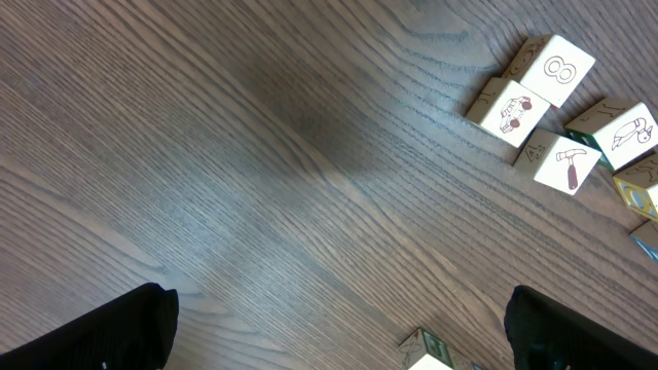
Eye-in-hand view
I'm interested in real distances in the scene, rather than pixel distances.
The distance from pixel column 154, row 135 to pixel column 136, row 146 is 0.7 inches.
The distance from pixel column 524, row 19 to pixel column 83, row 334 is 10.1 inches.
The distance from pixel column 485, row 59 to pixel column 279, row 259 is 8.2 inches.
From the lens, pixel column 154, row 135 is about 9.4 inches away.
